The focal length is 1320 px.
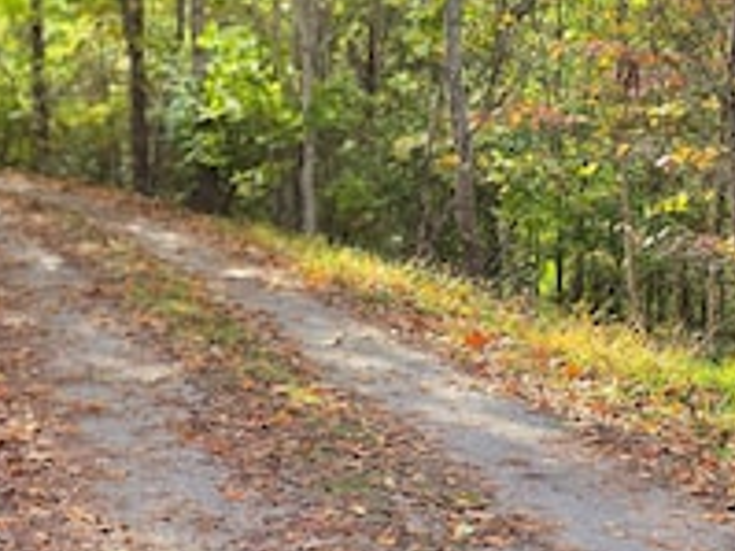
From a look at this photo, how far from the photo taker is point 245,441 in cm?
769

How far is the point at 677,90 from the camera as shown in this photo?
1232cm

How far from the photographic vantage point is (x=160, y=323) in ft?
35.5

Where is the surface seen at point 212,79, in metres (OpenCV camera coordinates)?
(-2.27, -2.84, 18.86)

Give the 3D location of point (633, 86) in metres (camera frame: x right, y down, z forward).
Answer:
(2.55, -1.84, 13.03)

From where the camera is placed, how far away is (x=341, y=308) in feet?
39.5

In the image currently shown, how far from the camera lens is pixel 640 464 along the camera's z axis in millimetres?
7618

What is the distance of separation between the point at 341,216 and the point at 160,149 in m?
4.12

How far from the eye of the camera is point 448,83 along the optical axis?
1489 cm

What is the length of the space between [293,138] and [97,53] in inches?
285

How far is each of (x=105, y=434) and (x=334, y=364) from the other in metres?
2.34

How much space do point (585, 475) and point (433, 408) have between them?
4.82 ft

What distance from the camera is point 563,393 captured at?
9.17m

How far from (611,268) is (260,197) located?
5545 millimetres

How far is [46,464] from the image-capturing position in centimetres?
718

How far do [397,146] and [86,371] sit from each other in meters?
9.52

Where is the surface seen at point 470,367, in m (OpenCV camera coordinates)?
(0.74, 0.67, 9.90)

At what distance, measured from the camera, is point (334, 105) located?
18.3 m
